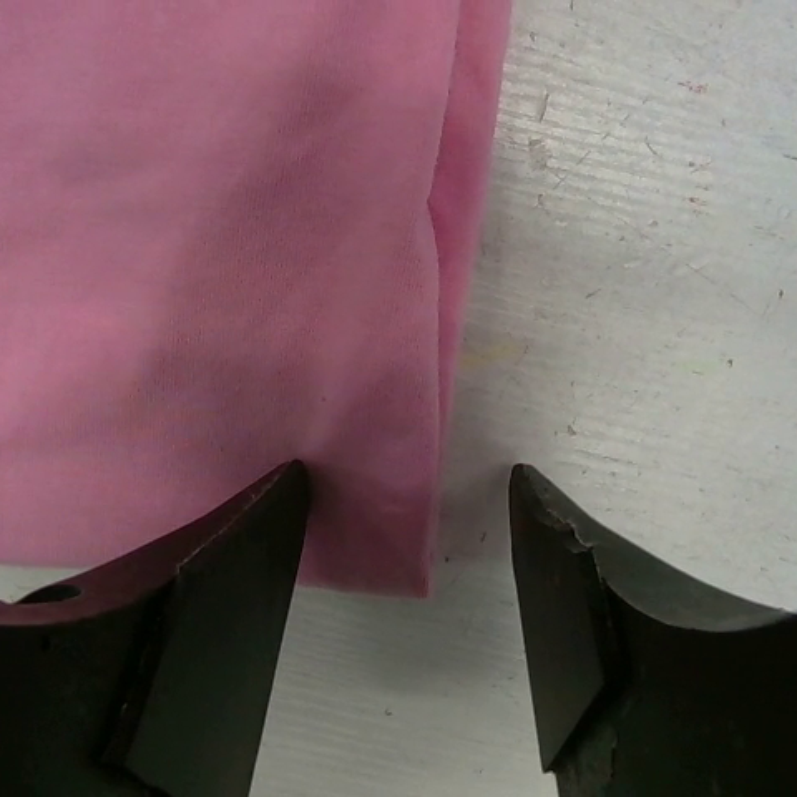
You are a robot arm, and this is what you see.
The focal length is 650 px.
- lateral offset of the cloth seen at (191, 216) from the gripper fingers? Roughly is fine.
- 43 mm to the left
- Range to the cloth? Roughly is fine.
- Around 132 mm
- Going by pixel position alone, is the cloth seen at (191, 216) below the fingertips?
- No
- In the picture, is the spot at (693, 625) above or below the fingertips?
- Below
